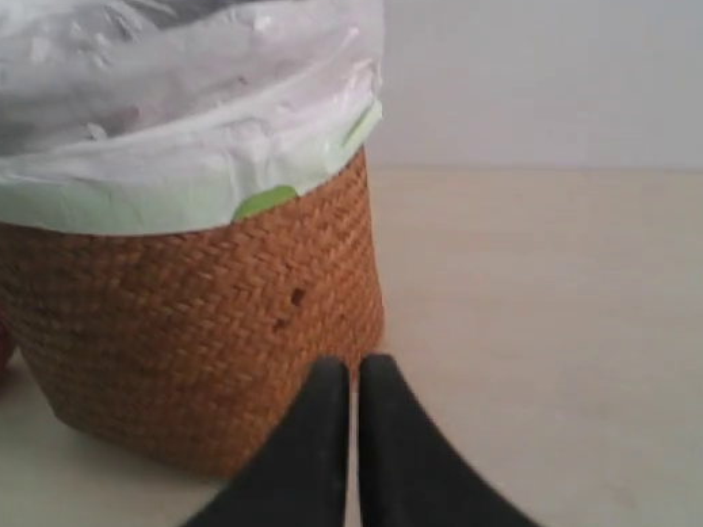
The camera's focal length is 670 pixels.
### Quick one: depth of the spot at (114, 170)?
Roughly 10.1 inches.

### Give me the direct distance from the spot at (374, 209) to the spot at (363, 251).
Roughly 10.5 inches.

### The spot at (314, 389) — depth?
Roughly 4.0 inches.

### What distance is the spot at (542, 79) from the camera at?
Roughly 24.3 inches.

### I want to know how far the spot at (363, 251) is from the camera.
Roughly 15.1 inches.

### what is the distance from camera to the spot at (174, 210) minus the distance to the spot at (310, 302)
Roughly -2.6 inches.

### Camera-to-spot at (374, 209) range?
Roughly 25.4 inches.

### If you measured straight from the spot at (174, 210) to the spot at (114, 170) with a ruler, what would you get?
Roughly 1.2 inches.

